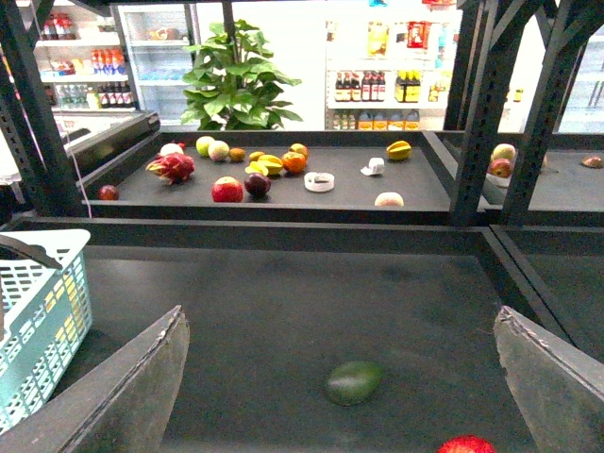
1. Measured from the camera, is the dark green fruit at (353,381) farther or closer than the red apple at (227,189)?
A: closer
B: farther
A: closer
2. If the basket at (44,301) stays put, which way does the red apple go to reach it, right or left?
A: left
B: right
A: left
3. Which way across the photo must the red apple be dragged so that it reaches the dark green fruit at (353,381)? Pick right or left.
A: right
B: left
A: right
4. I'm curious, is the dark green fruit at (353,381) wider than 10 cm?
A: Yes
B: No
B: No
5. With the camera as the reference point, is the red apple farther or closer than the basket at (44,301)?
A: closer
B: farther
B: farther
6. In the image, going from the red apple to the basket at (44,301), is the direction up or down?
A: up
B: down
B: down
